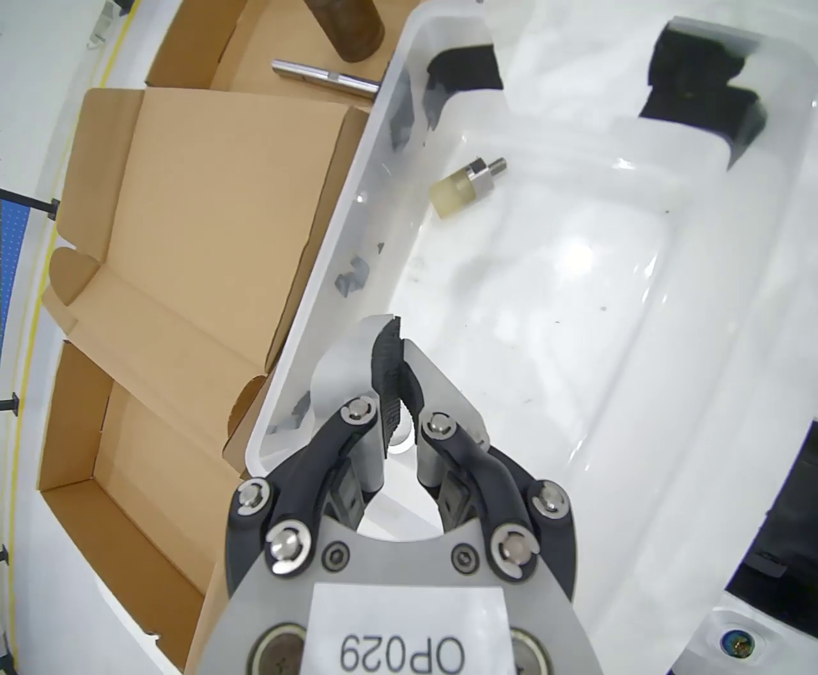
the cream-and-metal threaded stud estimated length (cm): 6
the cream-and-metal threaded stud depth (from camera) (cm): 22
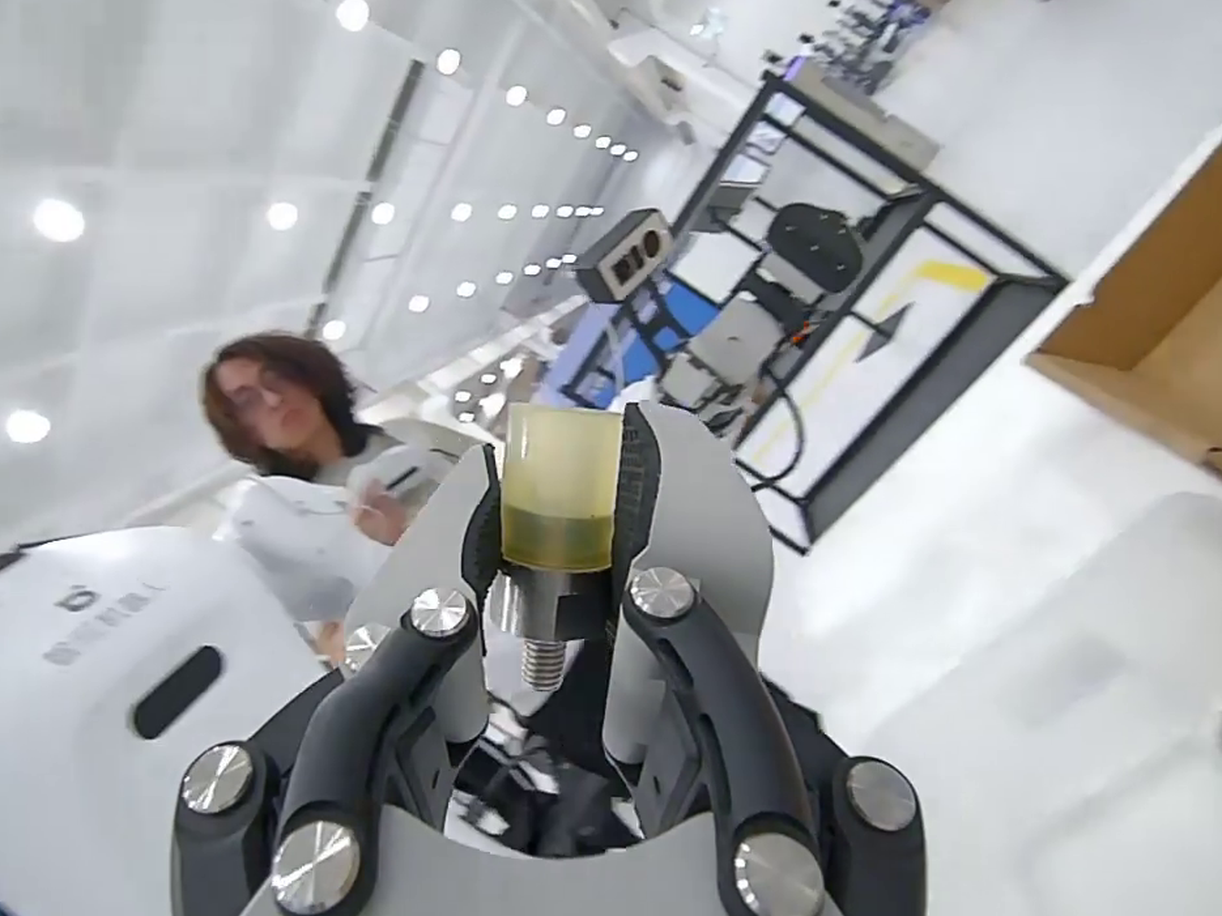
the yellowish rubber bumper depth (from camera) (cm): 12
